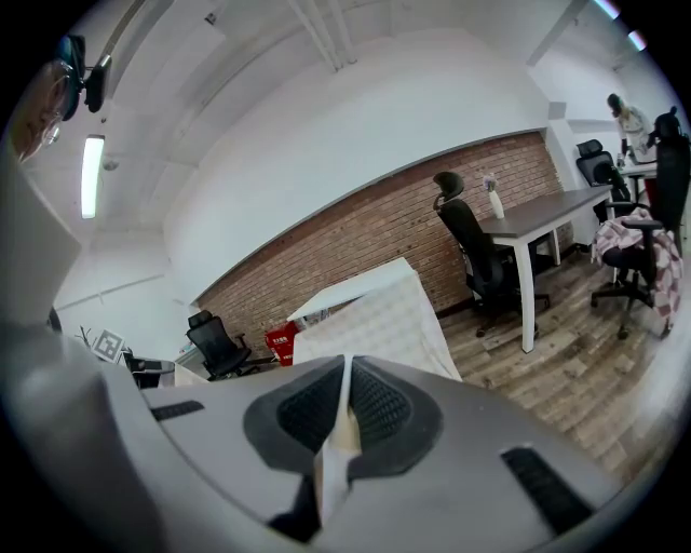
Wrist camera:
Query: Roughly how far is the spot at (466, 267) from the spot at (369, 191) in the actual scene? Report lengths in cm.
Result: 103 cm
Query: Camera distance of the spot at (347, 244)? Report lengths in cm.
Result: 153 cm
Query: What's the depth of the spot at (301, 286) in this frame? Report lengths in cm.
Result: 176 cm
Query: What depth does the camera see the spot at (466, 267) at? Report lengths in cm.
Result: 106 cm
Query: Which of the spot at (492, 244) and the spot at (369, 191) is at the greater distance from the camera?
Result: the spot at (369, 191)
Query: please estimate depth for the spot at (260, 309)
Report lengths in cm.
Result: 200 cm
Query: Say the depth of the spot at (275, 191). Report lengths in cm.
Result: 141 cm
